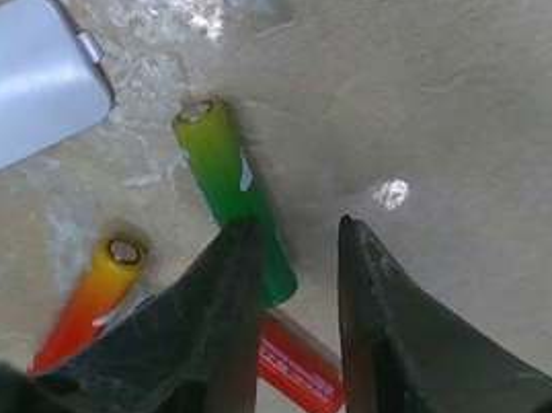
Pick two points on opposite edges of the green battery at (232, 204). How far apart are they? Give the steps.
Physical size ≈ 1.0 cm
Opposite edges: (211, 214), (260, 193)
Apparent size = sqrt((260 - 211)^2 + (214 - 193)^2) = 53 px
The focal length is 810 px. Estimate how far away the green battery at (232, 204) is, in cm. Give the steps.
Depth = focal length * physical size / apparent size = 810 * 1.0 / 53 = 15.3 cm
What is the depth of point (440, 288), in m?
0.17
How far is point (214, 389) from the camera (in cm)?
7.5
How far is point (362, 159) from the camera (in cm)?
15.7
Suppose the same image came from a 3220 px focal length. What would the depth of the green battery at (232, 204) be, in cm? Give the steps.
Depth = focal length * physical size / apparent size = 3220 * 1.0 / 53 = 60.8 cm
